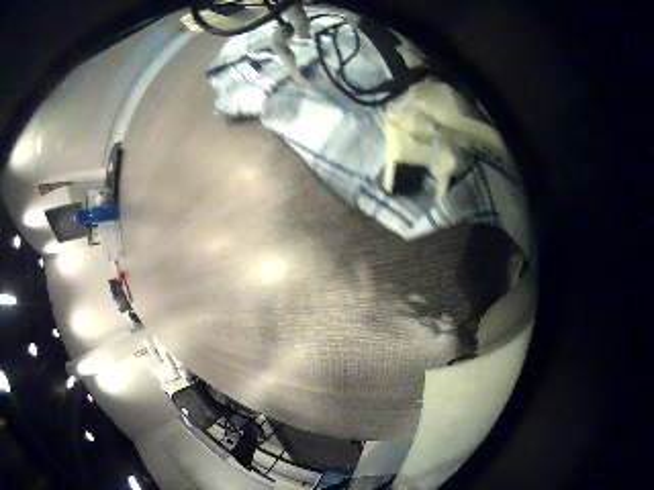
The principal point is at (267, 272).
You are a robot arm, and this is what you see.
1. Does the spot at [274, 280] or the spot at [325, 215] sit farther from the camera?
spot at [274, 280]
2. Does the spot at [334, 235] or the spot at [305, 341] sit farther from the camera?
spot at [305, 341]
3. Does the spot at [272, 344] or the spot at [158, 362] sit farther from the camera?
spot at [158, 362]
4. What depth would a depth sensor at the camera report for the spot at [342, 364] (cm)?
9.6
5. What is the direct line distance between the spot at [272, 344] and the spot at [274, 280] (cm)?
6.1
